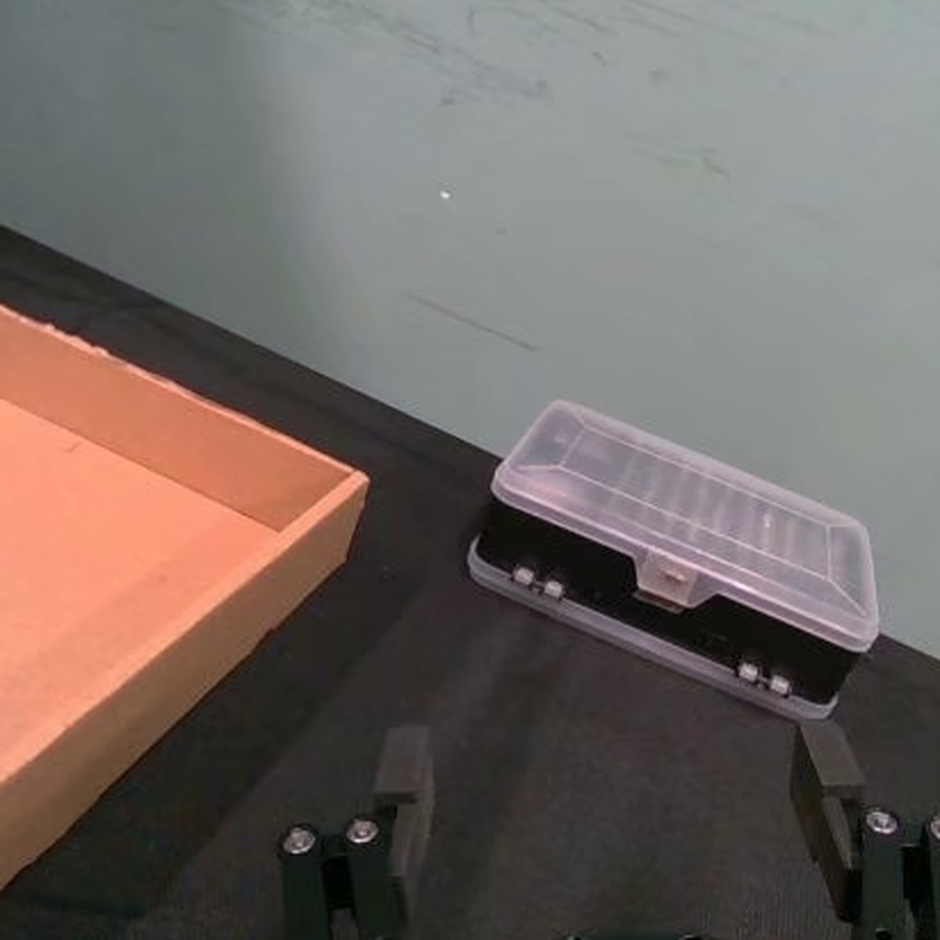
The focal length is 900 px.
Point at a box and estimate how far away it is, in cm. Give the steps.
Pixel: (726, 578)
Edge pixels: (493, 480), (872, 638)
Size in the image = √((872 - 493)² + (638 - 480)²) = 411 px
True size ≈ 15.2 cm
Depth = focal length × true size / size in the image = 900 × 15.2 / 411 = 33.3 cm
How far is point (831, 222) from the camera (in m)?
0.618
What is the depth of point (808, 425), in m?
0.675
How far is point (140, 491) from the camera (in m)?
0.346
